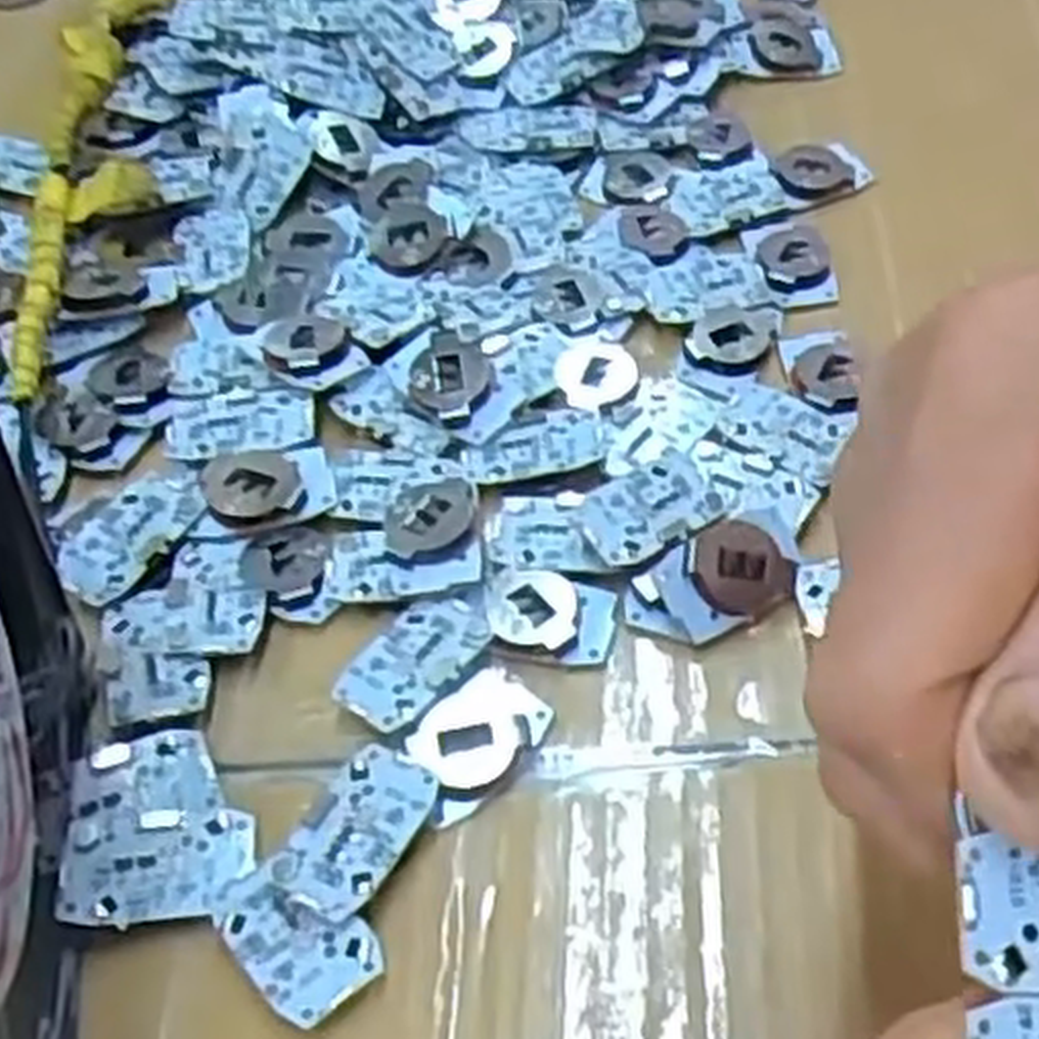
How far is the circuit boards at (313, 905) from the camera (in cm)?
22.4
